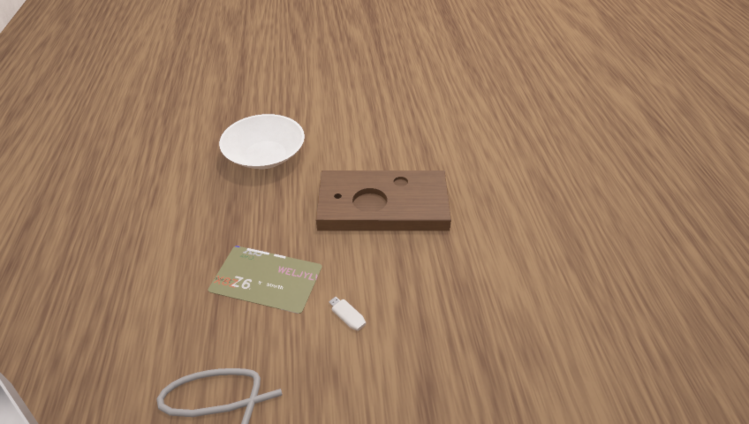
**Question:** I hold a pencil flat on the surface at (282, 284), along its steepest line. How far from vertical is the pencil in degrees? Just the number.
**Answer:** 90

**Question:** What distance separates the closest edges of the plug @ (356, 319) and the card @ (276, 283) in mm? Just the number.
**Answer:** 19

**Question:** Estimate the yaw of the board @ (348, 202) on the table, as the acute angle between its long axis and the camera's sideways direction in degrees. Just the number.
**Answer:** 0

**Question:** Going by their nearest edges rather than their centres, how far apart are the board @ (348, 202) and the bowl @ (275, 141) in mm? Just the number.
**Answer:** 34

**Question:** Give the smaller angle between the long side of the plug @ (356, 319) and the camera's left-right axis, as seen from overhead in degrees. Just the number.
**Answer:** 47

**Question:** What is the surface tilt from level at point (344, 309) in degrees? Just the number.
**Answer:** 1

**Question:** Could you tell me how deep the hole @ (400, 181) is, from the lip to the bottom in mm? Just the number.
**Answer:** 4

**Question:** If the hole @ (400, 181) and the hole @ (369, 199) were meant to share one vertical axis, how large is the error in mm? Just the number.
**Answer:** 40

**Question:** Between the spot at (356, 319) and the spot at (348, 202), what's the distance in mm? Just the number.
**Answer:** 125

